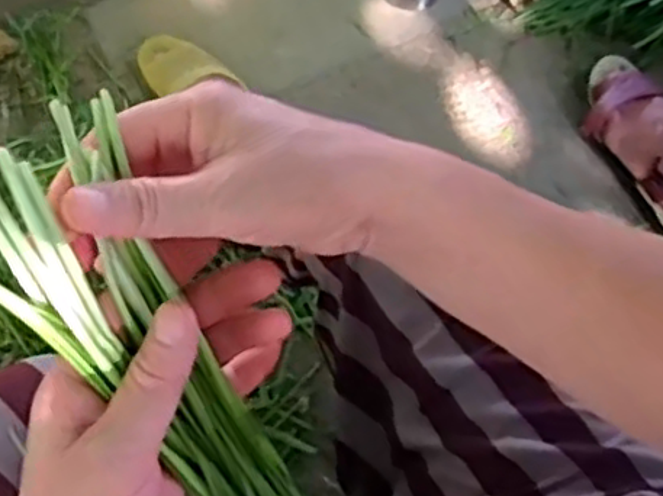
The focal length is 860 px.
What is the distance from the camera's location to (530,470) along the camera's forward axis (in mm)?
516

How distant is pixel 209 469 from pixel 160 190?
0.13 meters

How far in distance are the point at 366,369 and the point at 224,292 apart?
0.773ft

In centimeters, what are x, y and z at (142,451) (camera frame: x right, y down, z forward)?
(-7.1, 7.5, 32.8)

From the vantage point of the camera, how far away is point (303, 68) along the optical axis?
3.616 feet

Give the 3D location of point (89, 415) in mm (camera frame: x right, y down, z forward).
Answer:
(-95, 65, 339)

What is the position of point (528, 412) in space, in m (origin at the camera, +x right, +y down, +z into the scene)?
(0.109, 0.090, 0.526)

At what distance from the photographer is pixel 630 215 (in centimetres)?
108.3

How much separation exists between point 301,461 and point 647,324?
2.014ft

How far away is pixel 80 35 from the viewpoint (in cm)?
108.5

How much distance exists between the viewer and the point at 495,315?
37.6 cm

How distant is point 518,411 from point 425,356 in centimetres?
6.2

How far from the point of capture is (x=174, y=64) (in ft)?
3.39

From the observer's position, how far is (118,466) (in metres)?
0.32

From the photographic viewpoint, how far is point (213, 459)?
387mm

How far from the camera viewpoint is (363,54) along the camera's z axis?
1123mm
